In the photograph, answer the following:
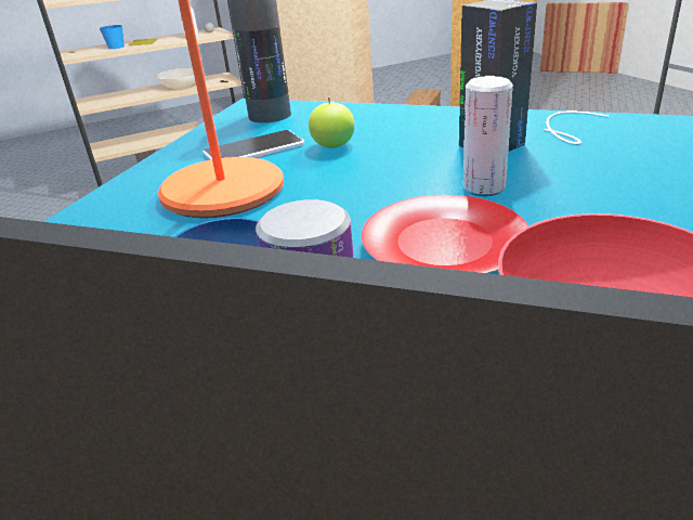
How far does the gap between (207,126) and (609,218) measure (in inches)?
18.77

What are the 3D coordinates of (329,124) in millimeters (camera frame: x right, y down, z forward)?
(-24, -197, 849)

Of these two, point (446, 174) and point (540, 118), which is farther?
point (540, 118)

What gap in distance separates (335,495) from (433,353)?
138 mm

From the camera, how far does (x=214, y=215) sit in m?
0.71

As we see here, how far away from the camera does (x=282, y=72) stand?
3.256 ft

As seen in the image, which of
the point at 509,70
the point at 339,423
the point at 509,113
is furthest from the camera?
the point at 509,70

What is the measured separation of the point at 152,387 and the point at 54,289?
0.08 m

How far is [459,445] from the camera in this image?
294 mm

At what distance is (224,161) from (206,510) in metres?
0.52

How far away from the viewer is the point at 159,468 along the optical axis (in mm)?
402

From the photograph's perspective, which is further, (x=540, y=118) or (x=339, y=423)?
(x=540, y=118)

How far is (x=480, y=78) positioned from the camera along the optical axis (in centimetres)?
67.6

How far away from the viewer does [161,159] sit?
2.956 feet

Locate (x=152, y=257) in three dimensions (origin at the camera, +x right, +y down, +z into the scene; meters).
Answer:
(-0.096, -0.001, 0.297)

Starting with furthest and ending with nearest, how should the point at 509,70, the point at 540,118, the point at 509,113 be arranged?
the point at 540,118 → the point at 509,70 → the point at 509,113

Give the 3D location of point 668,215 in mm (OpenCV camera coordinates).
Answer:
(362, -51, 639)

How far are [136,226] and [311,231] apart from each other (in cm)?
35.5

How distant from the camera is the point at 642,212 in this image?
648 millimetres

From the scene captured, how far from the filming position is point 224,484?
38.6cm

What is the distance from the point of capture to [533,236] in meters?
0.54

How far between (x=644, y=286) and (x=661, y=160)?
1.081 ft
